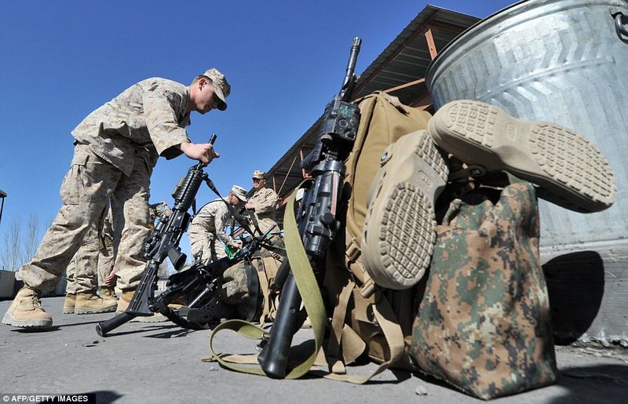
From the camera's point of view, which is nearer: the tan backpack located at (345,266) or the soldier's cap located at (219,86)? tan backpack
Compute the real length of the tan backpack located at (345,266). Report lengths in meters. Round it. 0.7
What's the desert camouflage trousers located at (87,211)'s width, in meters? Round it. 0.5
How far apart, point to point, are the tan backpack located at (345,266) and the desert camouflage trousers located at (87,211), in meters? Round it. 1.2
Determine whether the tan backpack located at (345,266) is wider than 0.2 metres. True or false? True
